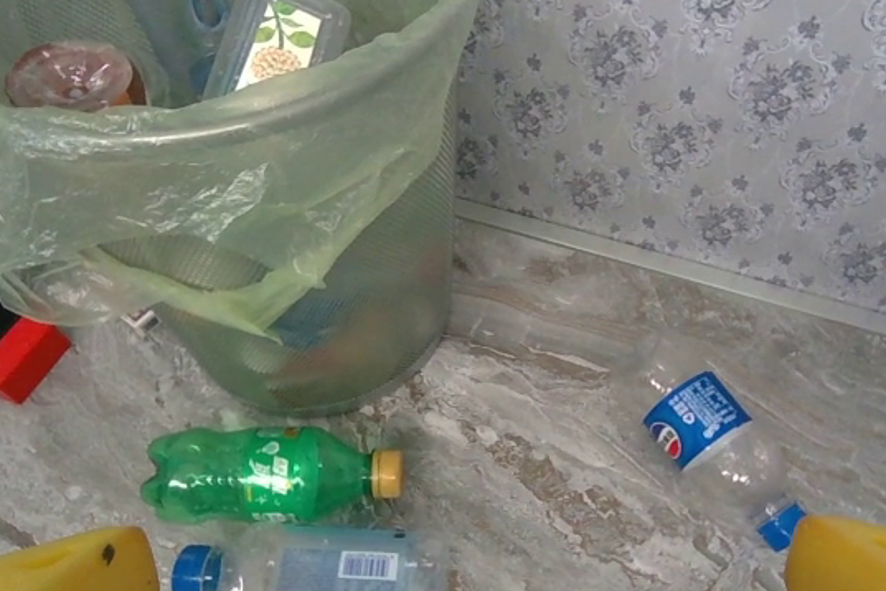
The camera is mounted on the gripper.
- estimated width of the green soda bottle at (249, 474): 5.5 centimeters
- longest side of the green soda bottle at (249, 474): 15.4 centimeters
- farther of the small red block at (28, 350) and the blue-labelled bottle at (725, 456): The small red block
- Euclidean distance the blue-labelled bottle at (725, 456) to the bin at (315, 307): 26.7 centimeters
